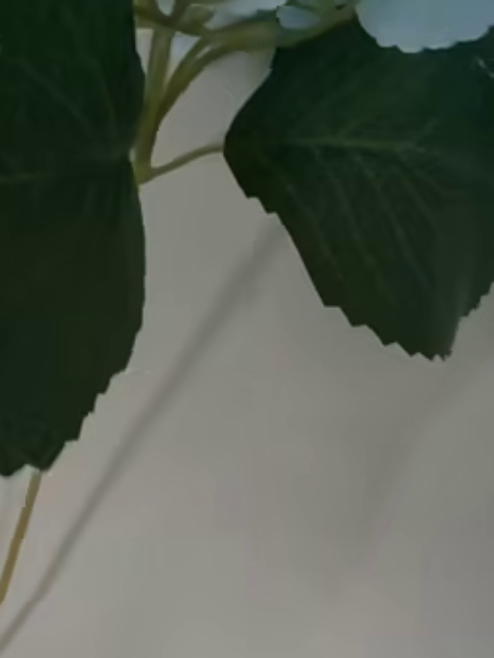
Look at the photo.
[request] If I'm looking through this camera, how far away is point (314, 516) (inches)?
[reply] It's 10 in away.
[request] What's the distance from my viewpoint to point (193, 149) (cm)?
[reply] Maybe 24 cm.
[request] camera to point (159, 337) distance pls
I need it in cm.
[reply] 25 cm from the camera.
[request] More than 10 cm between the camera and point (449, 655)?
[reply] yes
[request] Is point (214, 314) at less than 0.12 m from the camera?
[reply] no
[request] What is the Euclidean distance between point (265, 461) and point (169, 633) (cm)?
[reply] I'd say 7 cm.
